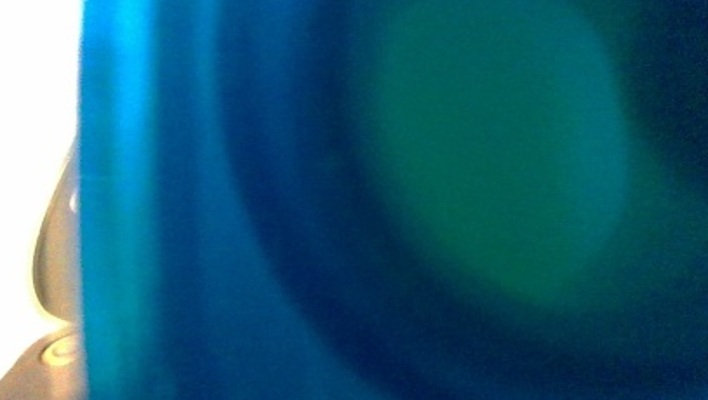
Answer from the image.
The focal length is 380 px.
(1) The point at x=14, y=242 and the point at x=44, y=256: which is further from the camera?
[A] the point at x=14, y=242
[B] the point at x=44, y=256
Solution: [A] the point at x=14, y=242
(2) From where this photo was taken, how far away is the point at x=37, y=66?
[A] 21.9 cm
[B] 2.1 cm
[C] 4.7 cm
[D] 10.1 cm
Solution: [A] 21.9 cm
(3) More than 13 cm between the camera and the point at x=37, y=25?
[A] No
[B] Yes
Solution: [B] Yes
